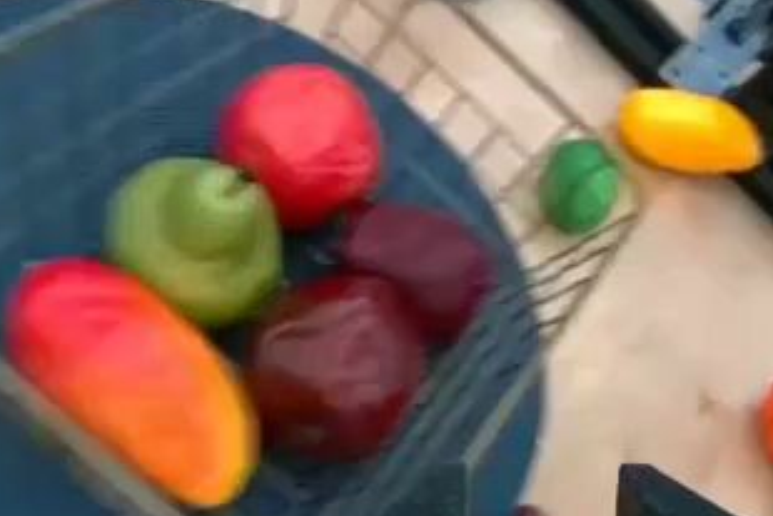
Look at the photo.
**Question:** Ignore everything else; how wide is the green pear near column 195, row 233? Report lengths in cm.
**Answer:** approx. 7.8 centimeters

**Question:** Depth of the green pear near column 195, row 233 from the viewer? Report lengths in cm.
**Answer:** approx. 33.0 centimeters

